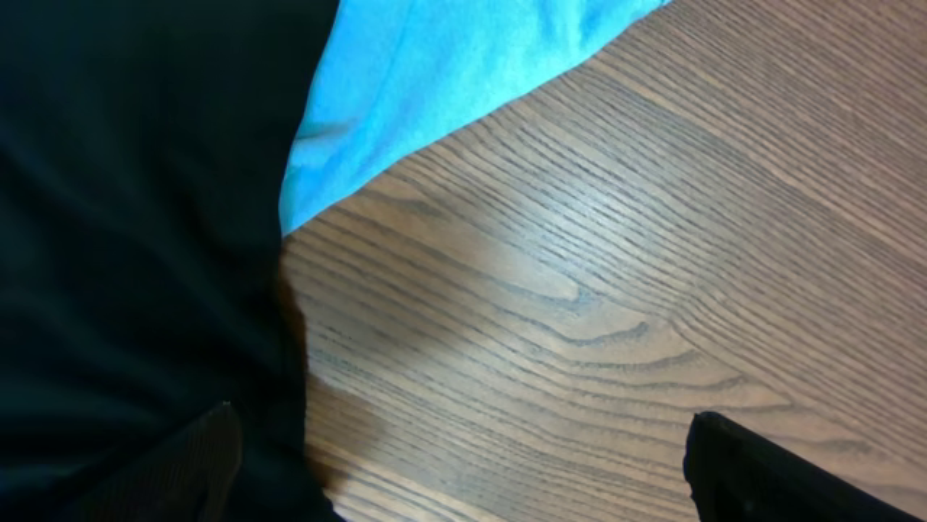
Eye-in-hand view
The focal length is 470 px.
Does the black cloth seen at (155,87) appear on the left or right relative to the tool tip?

Left.

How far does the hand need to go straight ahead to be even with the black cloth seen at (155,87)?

Around 118 millimeters.

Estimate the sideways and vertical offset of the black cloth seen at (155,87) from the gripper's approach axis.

117 millimeters to the left / 54 millimeters up.

